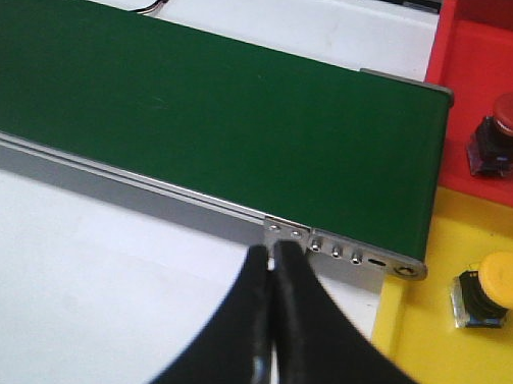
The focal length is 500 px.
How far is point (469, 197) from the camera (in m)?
0.40
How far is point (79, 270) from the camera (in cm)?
39.1
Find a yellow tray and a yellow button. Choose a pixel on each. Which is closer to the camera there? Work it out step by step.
Yellow tray: at (481, 366), depth ≈ 35.4 cm
Yellow button: at (509, 279), depth ≈ 31.5 cm
Compare the depths: 31.5 < 35.4
Closer: yellow button
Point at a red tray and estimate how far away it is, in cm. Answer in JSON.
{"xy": [502, 41], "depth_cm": 52.8}
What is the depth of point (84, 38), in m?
0.43
